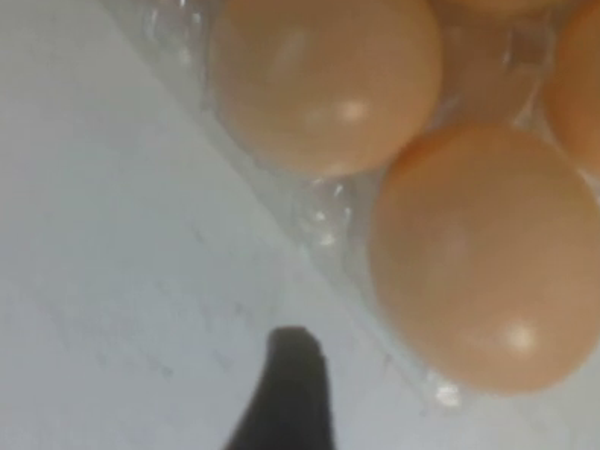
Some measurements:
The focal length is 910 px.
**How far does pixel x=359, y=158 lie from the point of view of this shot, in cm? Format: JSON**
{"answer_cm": 17.6}

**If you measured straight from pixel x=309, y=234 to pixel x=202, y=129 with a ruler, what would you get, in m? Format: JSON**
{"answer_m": 0.037}

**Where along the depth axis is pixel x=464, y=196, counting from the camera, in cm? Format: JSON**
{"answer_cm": 16.8}

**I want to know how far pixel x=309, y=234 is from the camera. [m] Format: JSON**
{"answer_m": 0.228}

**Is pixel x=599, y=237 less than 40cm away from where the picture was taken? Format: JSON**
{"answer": true}

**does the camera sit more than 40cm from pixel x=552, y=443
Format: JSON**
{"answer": false}

